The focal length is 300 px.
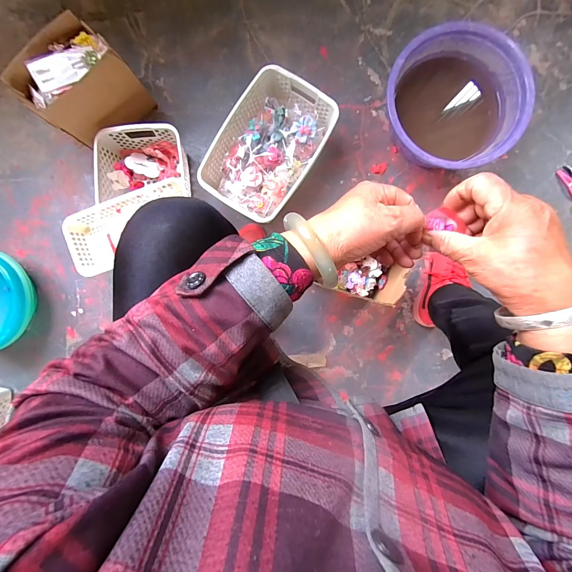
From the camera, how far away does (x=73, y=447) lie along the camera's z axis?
0.572ft

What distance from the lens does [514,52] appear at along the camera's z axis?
2.037 feet

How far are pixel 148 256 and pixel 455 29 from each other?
769 mm

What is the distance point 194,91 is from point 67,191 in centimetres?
40.8

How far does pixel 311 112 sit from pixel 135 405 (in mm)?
675

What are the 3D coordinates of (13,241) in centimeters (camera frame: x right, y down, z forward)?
(-67.7, -11.0, 71.8)

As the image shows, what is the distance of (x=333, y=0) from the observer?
0.73 m

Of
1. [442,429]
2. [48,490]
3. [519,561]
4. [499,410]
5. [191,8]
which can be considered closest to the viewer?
[48,490]

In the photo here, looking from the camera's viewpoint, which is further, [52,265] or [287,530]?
[52,265]

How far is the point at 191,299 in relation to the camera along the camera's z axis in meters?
0.24

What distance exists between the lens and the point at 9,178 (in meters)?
0.72

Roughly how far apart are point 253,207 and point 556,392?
57.9 cm

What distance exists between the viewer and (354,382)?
746mm

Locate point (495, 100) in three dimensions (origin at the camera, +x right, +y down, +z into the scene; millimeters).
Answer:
(474, -420, 688)

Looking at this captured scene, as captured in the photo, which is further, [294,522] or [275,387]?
[275,387]

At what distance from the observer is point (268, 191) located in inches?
26.65

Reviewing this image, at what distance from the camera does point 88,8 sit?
0.72 metres

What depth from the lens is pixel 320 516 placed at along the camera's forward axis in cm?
16.8

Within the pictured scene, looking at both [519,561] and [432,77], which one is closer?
[519,561]

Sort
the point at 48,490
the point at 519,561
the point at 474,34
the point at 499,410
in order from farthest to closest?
the point at 474,34 → the point at 499,410 → the point at 519,561 → the point at 48,490

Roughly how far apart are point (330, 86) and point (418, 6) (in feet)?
0.95

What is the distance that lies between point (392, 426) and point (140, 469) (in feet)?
0.85

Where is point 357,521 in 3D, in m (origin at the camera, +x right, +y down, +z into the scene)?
(0.042, 0.141, 0.182)
